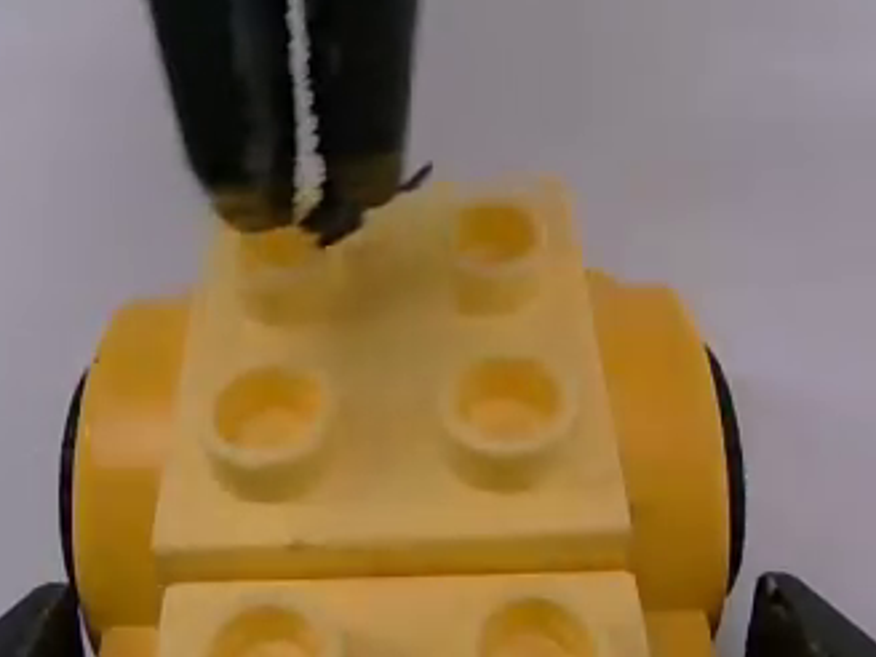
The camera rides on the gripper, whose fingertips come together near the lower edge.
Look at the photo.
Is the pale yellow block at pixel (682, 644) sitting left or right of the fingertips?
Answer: right
